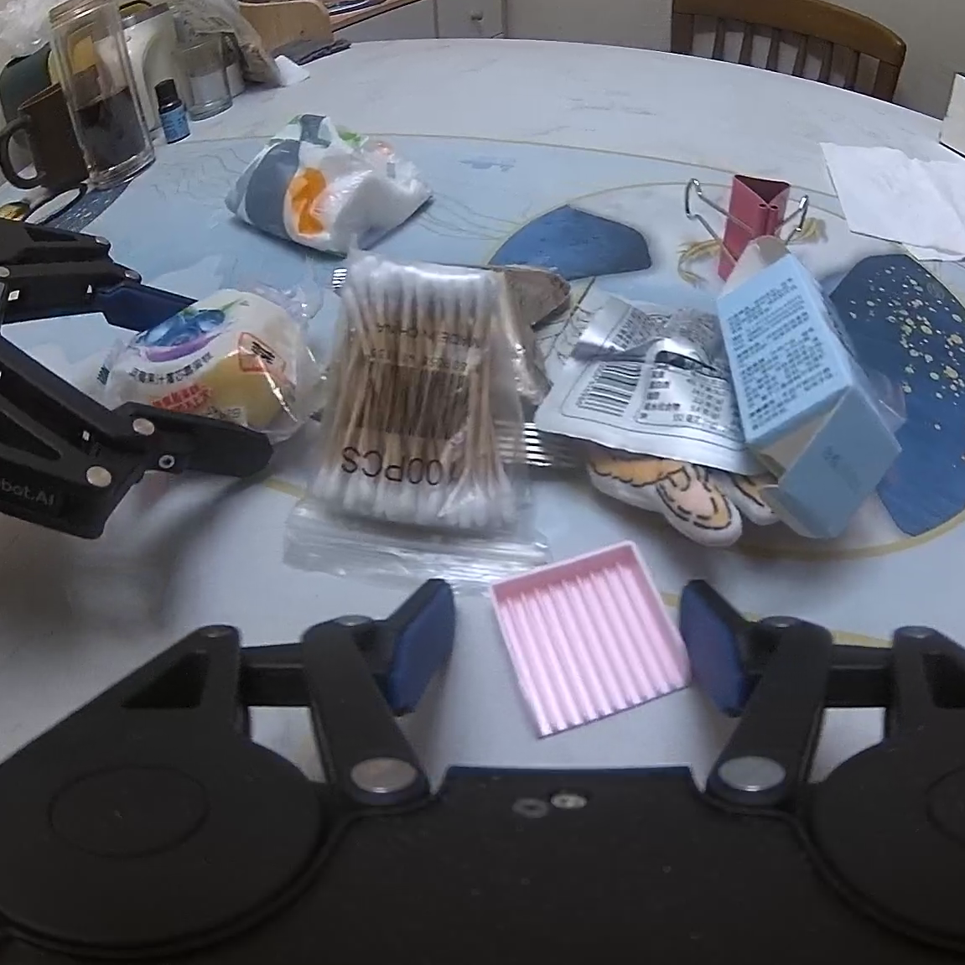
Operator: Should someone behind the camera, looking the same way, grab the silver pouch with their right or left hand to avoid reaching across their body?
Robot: right
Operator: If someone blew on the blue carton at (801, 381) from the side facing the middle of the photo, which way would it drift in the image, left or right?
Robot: right
